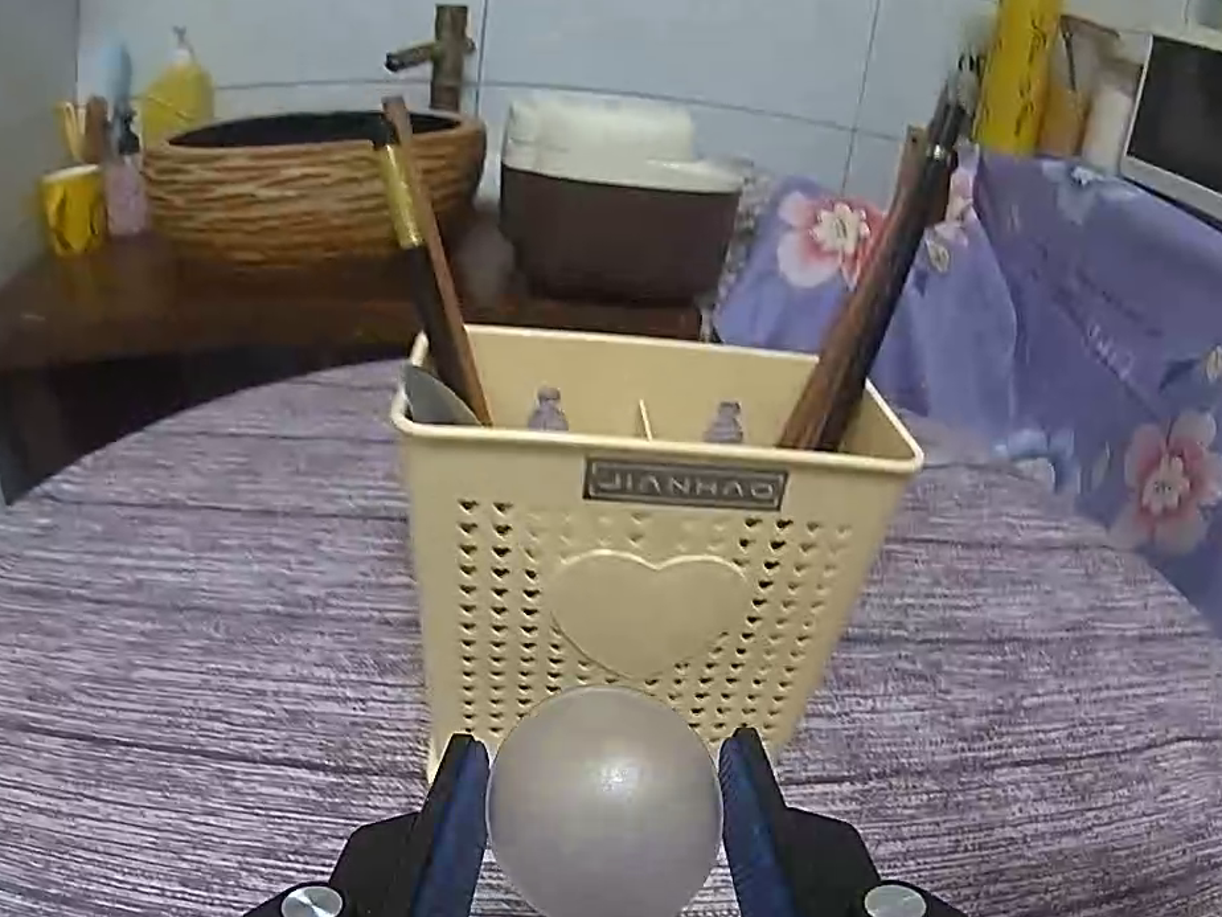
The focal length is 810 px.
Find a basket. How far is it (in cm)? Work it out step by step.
Position in the image: (614, 551)
Edge pixels: (411, 544), (884, 525)
Size in pixels = √((884 - 411)² + (544 - 525)²) = 473 px
Physical size ≈ 13.0 cm
Distance = focal length · physical size / size in pixels = 810 · 13.0 / 473 = 22.3 cm
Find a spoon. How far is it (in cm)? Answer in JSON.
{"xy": [599, 795], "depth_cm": 11.0}
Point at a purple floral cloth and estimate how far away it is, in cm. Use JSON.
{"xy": [1128, 353], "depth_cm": 75.8}
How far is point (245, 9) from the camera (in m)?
0.838
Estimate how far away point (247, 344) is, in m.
0.678
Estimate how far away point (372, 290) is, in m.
0.713
